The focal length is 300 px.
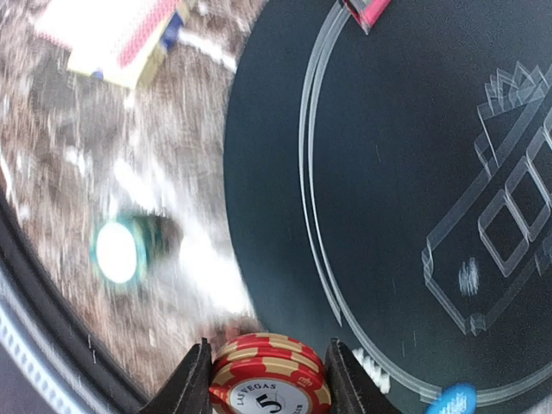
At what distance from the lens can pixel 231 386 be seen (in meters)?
0.08

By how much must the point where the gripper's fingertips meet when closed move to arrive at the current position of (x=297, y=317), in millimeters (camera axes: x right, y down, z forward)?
(17, 16, 79)

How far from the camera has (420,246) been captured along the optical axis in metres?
0.17

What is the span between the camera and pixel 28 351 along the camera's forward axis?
187mm

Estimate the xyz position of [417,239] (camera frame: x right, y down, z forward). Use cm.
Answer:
(9.2, 2.0, 16.6)

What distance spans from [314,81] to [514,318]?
0.23 meters

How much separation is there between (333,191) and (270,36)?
104 millimetres

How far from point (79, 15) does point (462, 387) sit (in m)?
0.38

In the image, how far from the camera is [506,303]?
0.16m

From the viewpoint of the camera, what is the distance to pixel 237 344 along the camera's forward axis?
0.287ft

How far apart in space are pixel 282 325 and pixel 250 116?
12.8 cm

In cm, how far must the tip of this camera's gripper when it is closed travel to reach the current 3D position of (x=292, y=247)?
8.3

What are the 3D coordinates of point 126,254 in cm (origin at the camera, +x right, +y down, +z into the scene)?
(-7.7, 2.6, 14.7)

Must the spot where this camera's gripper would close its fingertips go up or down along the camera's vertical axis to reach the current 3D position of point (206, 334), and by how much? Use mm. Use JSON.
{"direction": "down", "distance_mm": 31}

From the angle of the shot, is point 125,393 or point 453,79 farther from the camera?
point 125,393

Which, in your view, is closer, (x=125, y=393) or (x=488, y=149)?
(x=488, y=149)

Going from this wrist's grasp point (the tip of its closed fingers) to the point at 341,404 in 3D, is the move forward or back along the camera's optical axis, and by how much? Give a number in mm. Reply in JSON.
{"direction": "back", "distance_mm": 20}

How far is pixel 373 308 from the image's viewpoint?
170mm

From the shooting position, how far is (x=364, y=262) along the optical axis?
6.63 inches

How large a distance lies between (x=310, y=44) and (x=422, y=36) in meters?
0.08

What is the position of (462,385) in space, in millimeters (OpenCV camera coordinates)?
(154, 140, 169)

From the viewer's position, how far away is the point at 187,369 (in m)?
0.07

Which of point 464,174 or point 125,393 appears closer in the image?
point 464,174

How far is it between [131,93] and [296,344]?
0.18 meters

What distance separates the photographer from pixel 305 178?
0.550 feet
